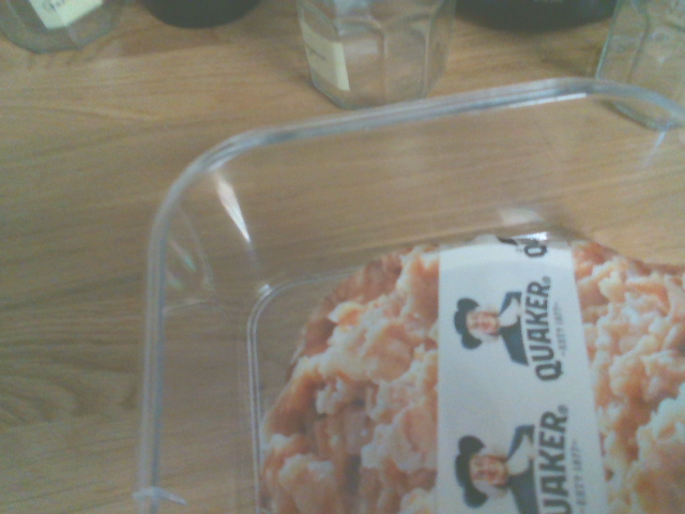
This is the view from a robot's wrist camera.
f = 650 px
| estimated depth of the spot at (270, 96) | 32.9 cm. |
| estimated depth of the spot at (166, 163) | 31.2 cm. |
| estimated depth of the spot at (14, 111) | 33.8 cm. |
